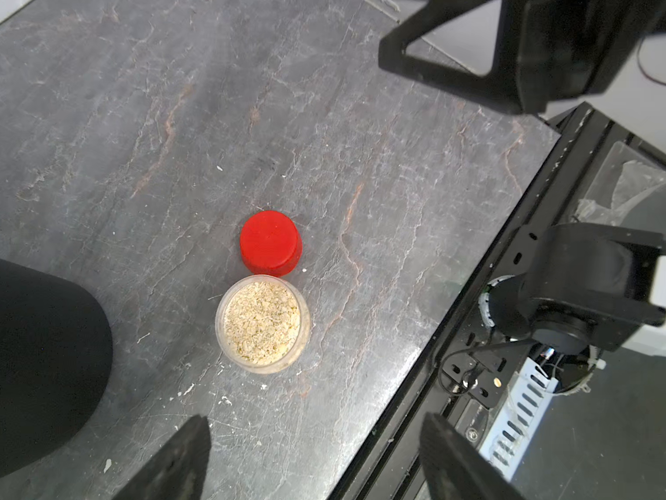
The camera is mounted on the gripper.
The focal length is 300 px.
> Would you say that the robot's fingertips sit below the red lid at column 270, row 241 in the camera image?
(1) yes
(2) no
(1)
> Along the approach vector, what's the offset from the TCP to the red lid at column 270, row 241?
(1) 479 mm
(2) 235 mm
(2)
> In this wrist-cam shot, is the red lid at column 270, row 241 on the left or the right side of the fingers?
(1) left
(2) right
(1)
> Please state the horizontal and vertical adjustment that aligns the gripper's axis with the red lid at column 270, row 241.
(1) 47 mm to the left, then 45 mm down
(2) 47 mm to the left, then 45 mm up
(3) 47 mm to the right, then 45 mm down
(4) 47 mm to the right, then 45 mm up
(1)
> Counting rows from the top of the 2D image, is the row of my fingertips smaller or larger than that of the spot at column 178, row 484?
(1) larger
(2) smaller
(2)
